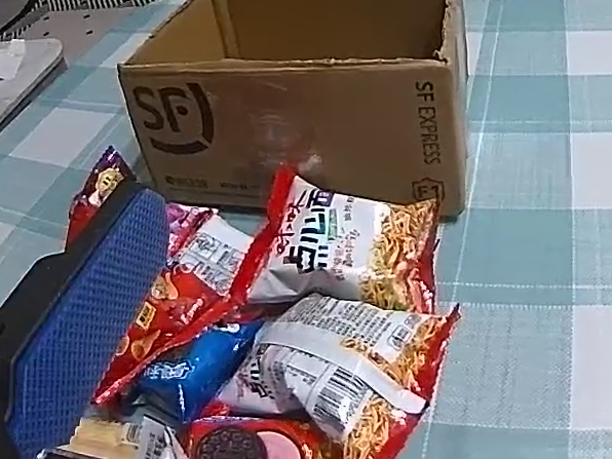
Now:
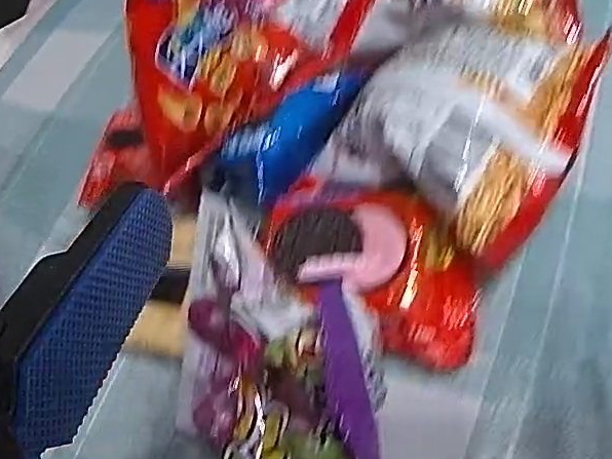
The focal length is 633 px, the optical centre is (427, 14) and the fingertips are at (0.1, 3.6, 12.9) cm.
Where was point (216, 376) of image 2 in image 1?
out of view
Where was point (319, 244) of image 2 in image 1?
[233, 456]
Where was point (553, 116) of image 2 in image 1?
[412, 371]
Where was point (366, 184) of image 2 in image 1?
[266, 413]
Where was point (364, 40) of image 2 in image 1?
[258, 290]
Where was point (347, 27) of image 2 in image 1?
[244, 280]
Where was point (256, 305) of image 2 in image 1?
out of view
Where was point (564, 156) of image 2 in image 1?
[421, 400]
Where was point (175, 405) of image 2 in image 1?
out of view
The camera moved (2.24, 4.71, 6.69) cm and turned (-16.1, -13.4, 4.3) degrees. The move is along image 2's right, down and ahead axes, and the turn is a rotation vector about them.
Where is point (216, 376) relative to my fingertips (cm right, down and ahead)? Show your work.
Same point in image 1: out of view, so can't triangulate
Estimated depth ≈ 17.5 cm
Right of the camera ≈ -6.9 cm
Down from the camera ≈ 11.9 cm
From the fingertips = (right, down, depth) - fingertips = (-6.9, 11.9, 17.5) - (0.1, 3.6, 12.9) = (-7.0, 8.3, 4.6) cm
Is that point where the fingertips would close? no
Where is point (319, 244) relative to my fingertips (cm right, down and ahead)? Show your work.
Same point in image 1: (233, 456)
Lens distortion: too large to triangulate
Estimated depth ≈ 20.3 cm
Right of the camera ≈ -3.7 cm
Down from the camera ≈ 7.8 cm
From the fingertips = (right, down, depth) - fingertips = (-3.7, 7.8, 20.3) - (0.1, 3.6, 12.9) = (-3.8, 4.2, 7.4) cm
Is that point where the fingertips would close? no
